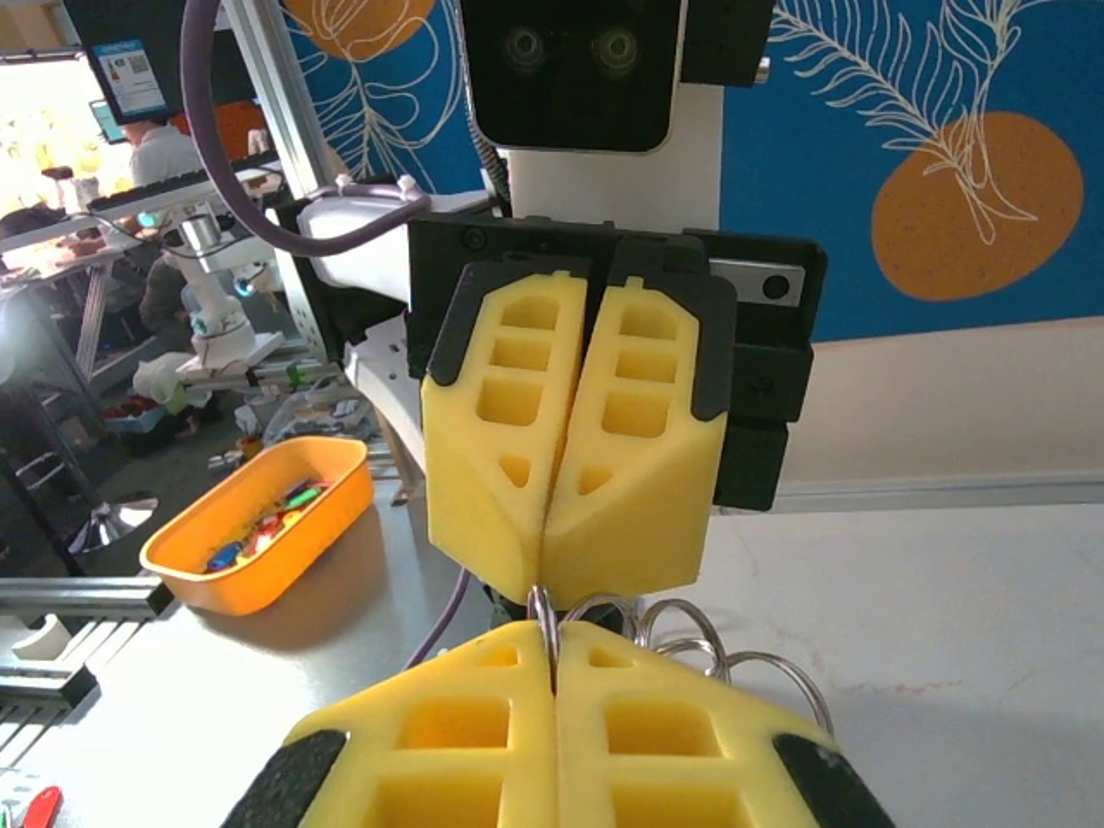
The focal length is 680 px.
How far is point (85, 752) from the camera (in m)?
0.563
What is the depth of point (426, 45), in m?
0.604
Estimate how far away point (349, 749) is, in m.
0.061
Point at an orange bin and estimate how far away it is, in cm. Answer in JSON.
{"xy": [178, 552], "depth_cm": 72.6}
